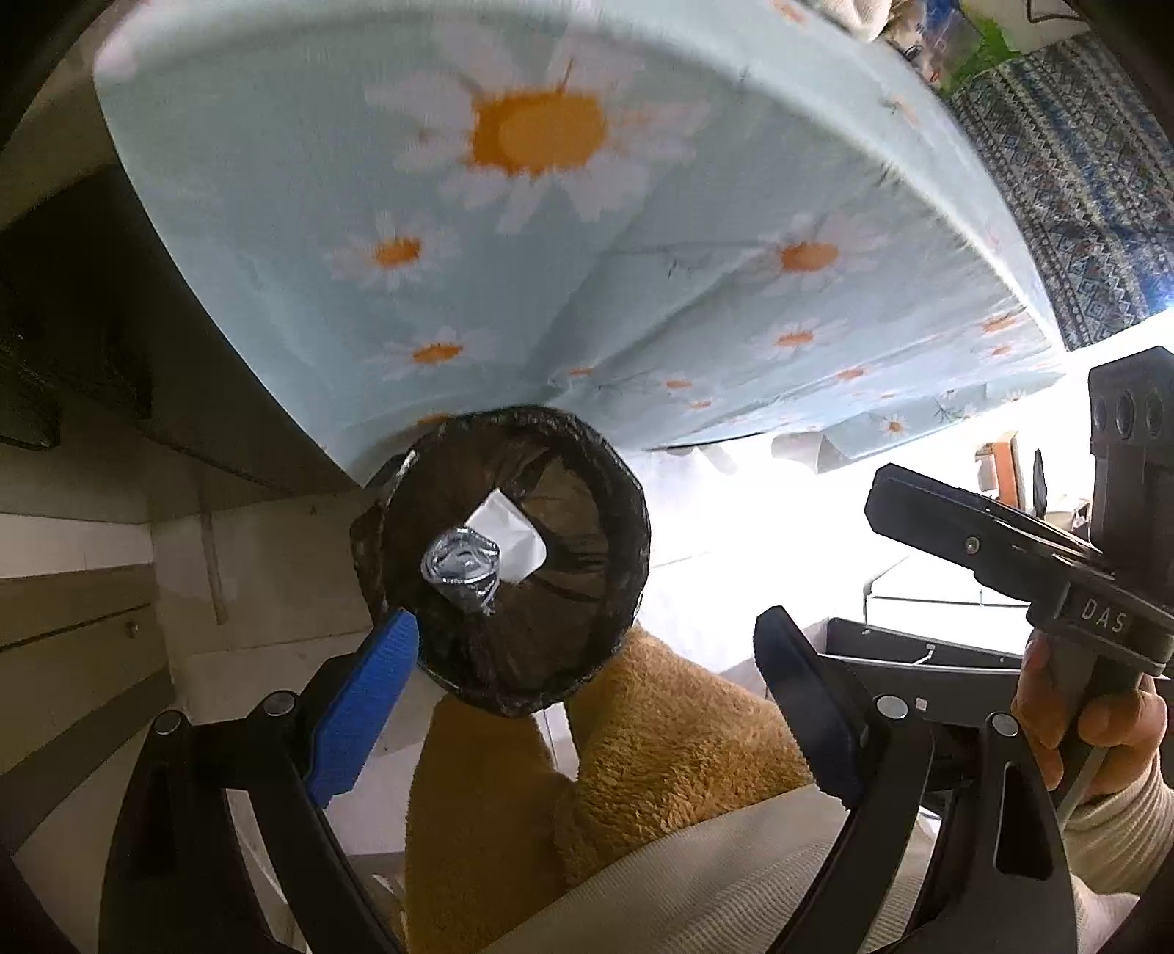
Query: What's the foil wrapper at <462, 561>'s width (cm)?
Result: About 7.5 cm, judging by the image.
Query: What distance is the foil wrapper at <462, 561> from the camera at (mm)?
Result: About 407 mm from the camera.
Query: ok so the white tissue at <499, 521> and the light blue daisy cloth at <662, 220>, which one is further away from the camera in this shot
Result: The white tissue, it's more distant.
